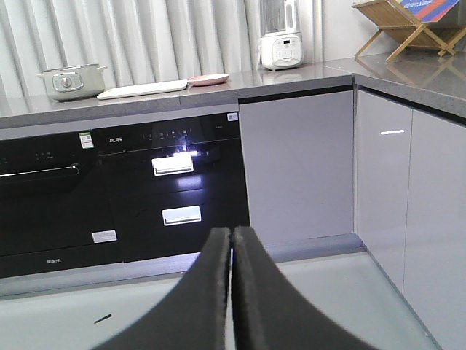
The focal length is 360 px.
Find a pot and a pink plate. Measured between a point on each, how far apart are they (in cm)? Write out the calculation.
Pot: pixel (75, 82), depth: about 155.0 cm
Pink plate: pixel (211, 79), depth: about 155.7 cm
Offset across the image: about 58.0 cm
Depth offset = 155.7 - 155.0 = 0.7 cm
Total distance = sqrt(offset across the image^2 + depth offset^2) = sqrt(58.0^2 + 0.7^2) = 58.0 cm
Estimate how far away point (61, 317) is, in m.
1.52
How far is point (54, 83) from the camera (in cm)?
154.5
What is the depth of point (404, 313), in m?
1.31
